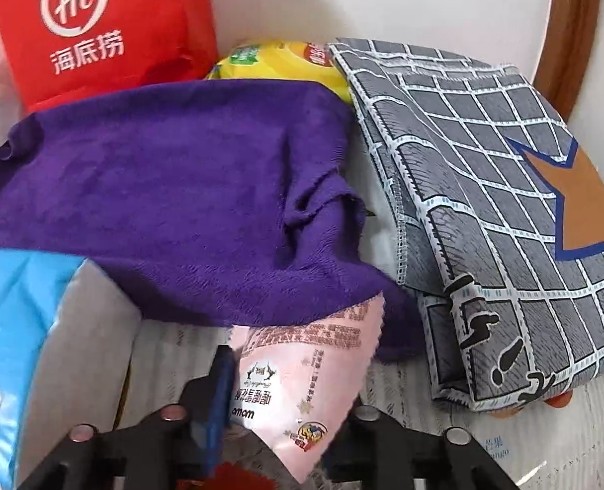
The estimated depth of the yellow packet located at (x=278, y=58) from the camera is 258 mm.
The folded grey checked cloth located at (x=487, y=217) is at a depth of 147 mm.
Seen from the camera, point (x=267, y=224) lies further off than point (x=512, y=342) by about 64 mm.
